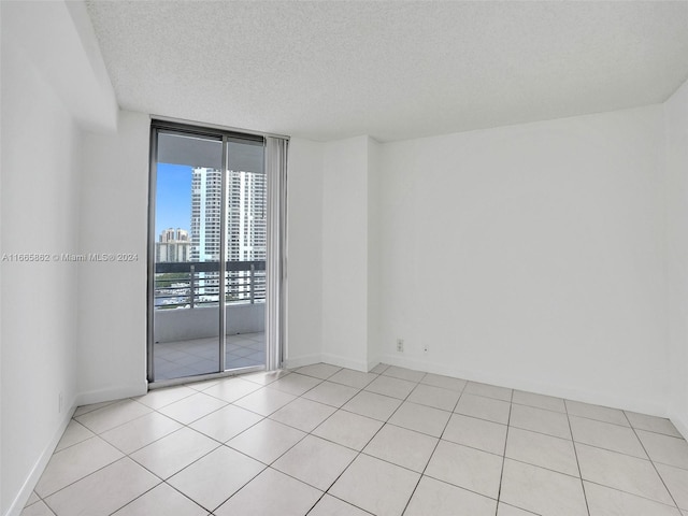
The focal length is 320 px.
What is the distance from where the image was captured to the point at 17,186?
168 cm

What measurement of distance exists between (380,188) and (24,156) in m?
3.07

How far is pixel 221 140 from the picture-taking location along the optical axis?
3422 mm

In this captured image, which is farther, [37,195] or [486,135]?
[486,135]

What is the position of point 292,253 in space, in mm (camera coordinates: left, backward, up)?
(591, -3719, 56)

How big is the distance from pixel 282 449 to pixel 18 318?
5.55ft

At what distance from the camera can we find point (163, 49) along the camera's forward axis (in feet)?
6.66

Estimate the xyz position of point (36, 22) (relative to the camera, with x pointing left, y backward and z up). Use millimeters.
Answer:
(1427, -1490, 1094)

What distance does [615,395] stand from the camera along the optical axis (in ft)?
9.21

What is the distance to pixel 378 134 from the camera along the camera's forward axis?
141 inches

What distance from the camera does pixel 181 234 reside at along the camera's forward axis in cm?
457

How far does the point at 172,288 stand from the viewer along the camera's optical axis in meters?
4.88

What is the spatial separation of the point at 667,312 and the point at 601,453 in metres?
1.35

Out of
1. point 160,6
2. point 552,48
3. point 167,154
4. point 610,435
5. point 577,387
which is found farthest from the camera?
point 167,154

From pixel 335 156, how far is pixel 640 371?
3.55m

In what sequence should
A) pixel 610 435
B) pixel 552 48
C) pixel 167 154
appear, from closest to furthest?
pixel 552 48 → pixel 610 435 → pixel 167 154

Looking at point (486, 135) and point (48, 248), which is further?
point (486, 135)

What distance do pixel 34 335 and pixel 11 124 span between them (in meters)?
1.17

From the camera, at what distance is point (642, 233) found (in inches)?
107

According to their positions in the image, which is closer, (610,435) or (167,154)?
(610,435)

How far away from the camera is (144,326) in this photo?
299 centimetres

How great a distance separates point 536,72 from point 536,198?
122cm

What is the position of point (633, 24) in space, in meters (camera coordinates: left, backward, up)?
(-1.58, -1.75, 1.27)
